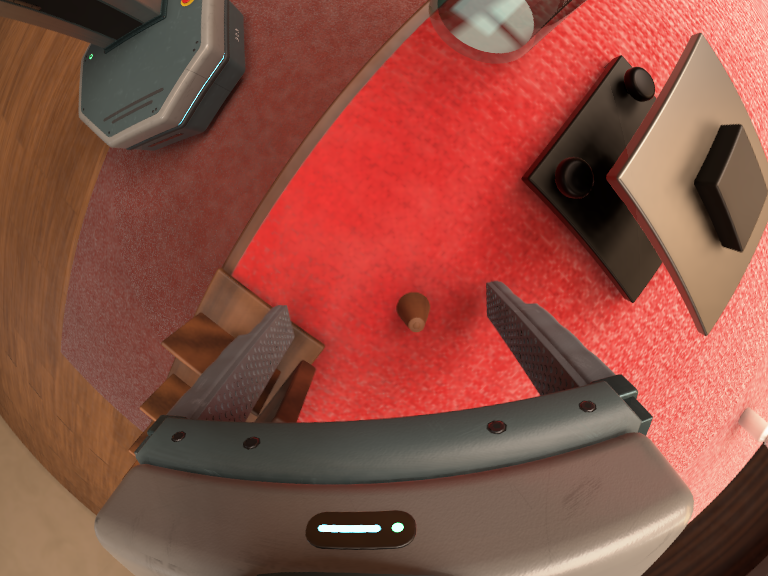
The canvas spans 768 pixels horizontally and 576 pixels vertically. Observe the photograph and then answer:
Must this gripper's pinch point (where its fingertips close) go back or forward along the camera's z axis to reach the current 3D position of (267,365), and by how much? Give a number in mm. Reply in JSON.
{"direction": "back", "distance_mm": 44}

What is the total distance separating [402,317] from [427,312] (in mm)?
17

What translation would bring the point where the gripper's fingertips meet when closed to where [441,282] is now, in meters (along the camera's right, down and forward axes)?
(0.038, -0.019, 0.017)

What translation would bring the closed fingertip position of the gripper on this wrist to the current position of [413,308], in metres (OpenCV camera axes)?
(0.017, -0.002, 0.002)

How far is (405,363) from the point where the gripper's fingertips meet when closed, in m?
0.058

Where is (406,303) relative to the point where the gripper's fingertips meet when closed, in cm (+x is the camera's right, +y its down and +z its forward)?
(1.3, -0.4, 1.0)

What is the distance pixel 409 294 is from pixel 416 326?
0.104 feet

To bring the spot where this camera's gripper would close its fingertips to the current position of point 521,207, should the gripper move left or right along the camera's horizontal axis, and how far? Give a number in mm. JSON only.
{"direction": "right", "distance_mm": 93}

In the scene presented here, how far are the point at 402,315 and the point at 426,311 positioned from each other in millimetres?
16

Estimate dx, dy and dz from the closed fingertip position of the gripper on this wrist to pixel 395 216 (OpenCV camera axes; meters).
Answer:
(0.006, -0.062, 0.004)

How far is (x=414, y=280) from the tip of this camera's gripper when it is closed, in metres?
0.032

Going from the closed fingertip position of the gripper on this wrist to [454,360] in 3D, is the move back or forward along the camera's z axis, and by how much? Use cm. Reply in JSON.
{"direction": "forward", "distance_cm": 3.6}

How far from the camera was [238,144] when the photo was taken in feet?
2.917

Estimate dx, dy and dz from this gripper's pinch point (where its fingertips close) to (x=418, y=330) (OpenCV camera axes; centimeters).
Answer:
(2.0, 1.2, -0.5)

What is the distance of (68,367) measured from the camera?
1210 millimetres

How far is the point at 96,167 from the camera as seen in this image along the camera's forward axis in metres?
0.905

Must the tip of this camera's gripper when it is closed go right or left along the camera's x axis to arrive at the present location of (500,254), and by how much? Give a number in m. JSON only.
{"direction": "right", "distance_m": 0.080}

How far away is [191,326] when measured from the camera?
185mm

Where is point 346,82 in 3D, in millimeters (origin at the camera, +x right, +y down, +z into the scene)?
(-112, -611, 834)

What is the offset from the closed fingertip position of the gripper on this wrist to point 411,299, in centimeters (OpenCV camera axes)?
(1.6, -0.7, 1.2)
